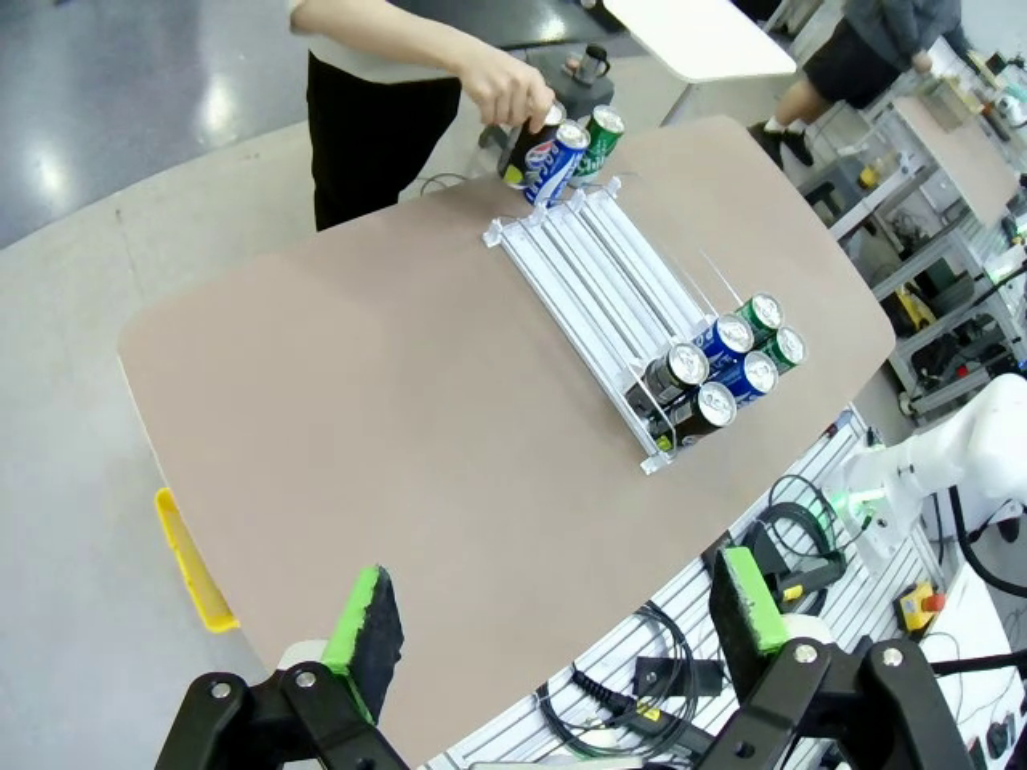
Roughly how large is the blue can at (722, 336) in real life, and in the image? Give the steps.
Real size ≈ 5.2 cm
Endpoints: (714, 321), (737, 360)
Apparent size = √((737 − 714)² + (360 − 321)²) = 45 px
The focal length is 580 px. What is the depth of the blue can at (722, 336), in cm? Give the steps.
Depth = focal length × real size / apparent size = 580 × 5.2 / 45 = 67.0 cm
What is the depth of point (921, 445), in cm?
82.9
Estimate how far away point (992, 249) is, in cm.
169.6
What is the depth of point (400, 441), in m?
0.629
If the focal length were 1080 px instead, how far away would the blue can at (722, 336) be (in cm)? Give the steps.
Depth = focal length × real size / apparent size = 1080 × 5.2 / 45 = 124.8 cm
